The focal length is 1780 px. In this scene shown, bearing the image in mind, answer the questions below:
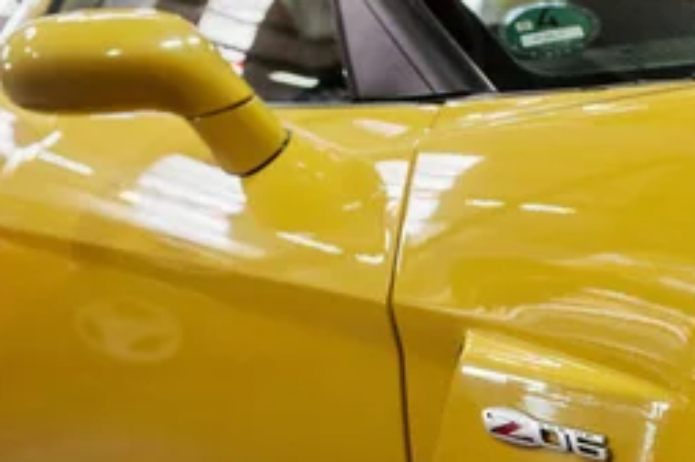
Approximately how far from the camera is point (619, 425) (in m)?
1.24

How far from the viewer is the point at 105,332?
195 centimetres

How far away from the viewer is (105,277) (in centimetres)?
194

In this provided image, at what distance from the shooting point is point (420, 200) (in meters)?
1.50

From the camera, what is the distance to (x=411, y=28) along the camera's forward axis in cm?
176

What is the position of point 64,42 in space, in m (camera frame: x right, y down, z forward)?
(-0.26, -0.17, 1.67)

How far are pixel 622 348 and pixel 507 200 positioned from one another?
7.9 inches

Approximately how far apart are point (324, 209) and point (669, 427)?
500mm

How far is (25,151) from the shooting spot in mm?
2221

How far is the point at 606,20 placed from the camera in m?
1.77

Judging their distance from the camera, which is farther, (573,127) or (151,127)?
(151,127)

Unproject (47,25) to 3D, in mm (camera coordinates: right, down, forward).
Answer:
(-285, -195, 1714)

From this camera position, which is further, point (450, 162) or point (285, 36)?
point (285, 36)

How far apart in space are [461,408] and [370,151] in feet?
1.03

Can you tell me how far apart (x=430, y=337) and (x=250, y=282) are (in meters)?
0.29

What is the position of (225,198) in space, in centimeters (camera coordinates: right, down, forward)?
(-12, -3, 176)

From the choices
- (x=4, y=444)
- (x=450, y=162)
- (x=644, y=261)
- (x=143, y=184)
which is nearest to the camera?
(x=644, y=261)

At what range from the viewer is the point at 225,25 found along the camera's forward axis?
84.1 inches

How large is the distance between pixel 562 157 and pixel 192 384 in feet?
1.83

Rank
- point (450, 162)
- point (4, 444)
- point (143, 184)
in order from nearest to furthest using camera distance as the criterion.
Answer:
point (450, 162), point (143, 184), point (4, 444)

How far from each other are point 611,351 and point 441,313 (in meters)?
0.20

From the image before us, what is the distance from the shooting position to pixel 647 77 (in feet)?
5.22
